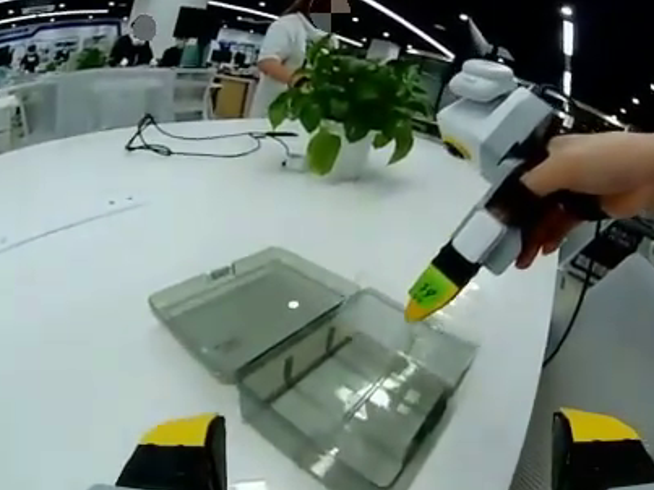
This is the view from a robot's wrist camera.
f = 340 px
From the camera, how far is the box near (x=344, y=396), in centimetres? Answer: 24.8 centimetres
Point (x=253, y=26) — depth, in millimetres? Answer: 4617 millimetres
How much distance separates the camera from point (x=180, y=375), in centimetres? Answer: 23.5 centimetres
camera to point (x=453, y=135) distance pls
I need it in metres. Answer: 0.224 metres
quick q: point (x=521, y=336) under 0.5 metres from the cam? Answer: Yes
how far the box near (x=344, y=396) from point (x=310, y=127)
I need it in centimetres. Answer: 55.6 centimetres
